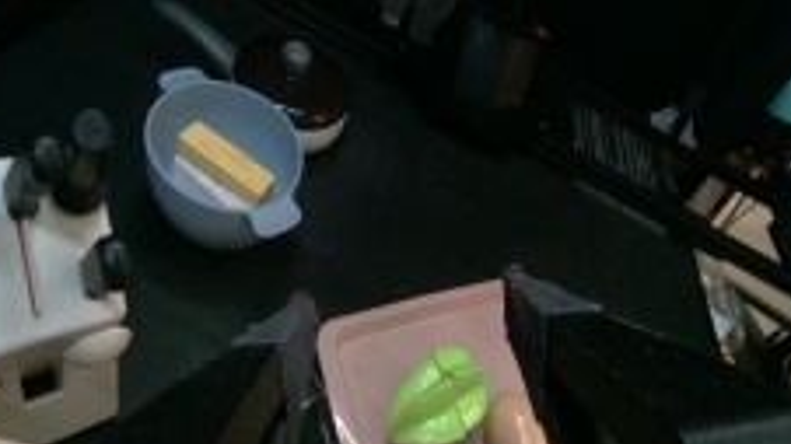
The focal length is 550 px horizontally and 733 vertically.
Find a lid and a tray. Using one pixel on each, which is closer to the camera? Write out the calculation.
Lid: at (309, 89), depth ~ 49.0 cm
Tray: at (365, 354), depth ~ 38.5 cm
Depths: 38.5 < 49.0
Closer: tray
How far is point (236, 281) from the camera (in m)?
0.39
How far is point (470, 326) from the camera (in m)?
0.43
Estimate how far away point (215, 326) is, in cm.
36.1
